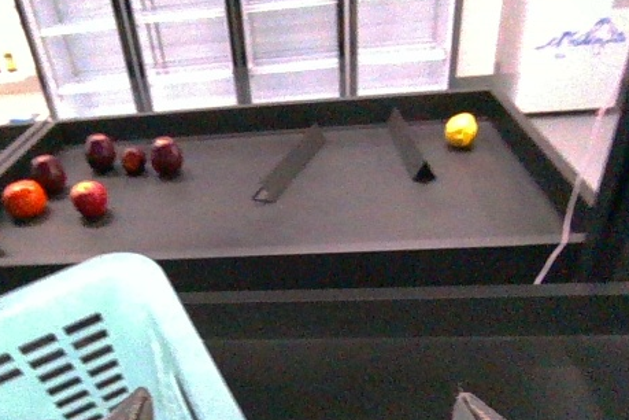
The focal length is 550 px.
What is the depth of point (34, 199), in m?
1.126
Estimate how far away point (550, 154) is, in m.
1.029
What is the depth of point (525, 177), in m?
1.085
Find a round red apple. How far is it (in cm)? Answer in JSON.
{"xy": [88, 195], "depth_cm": 108.6}
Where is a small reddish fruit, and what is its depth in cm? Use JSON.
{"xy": [23, 198], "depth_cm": 111.5}
